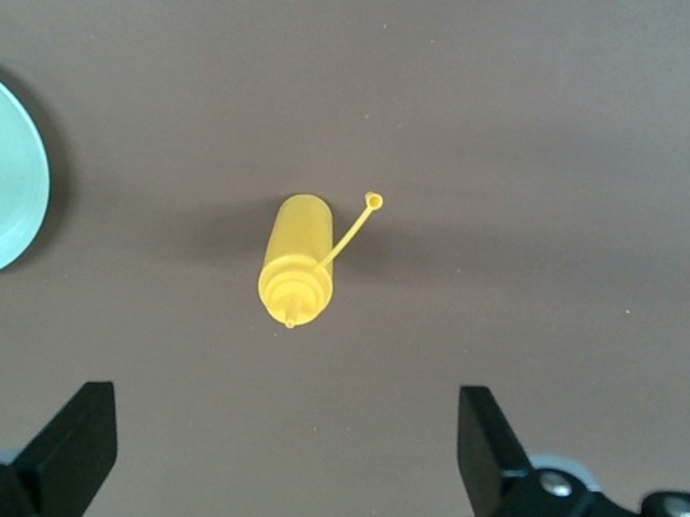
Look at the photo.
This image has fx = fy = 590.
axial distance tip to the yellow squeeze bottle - 213mm
